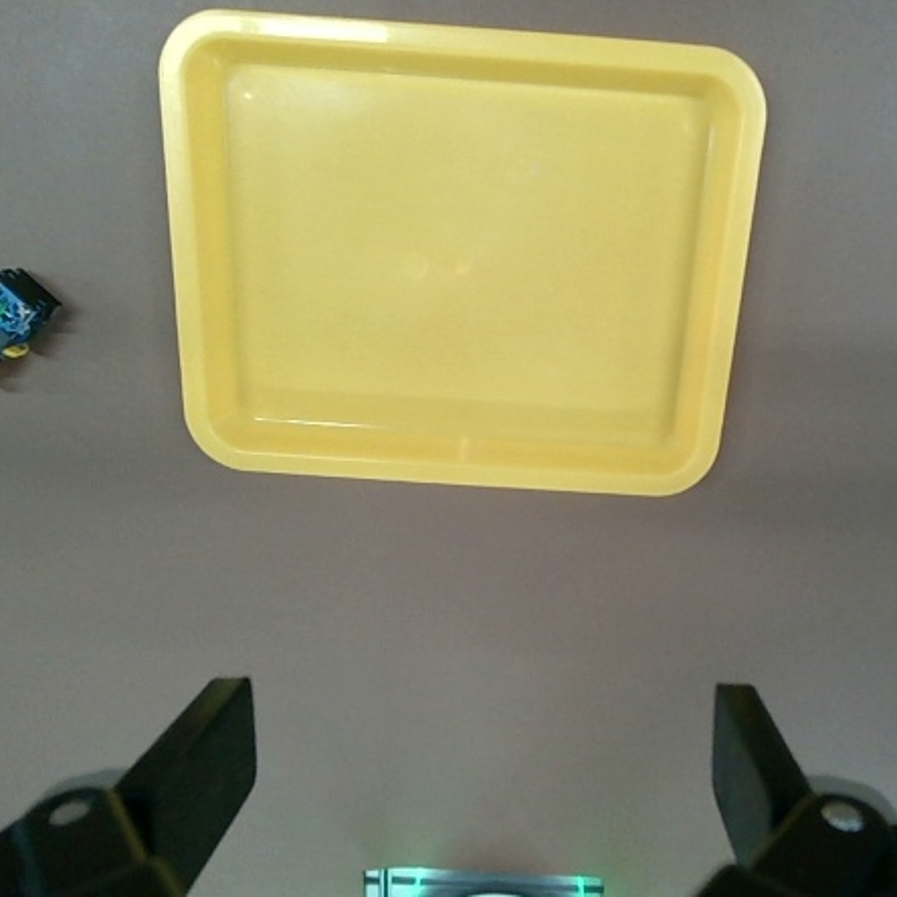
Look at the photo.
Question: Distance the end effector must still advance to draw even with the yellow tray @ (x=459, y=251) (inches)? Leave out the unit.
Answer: 13

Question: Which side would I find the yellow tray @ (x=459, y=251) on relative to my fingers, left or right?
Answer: left

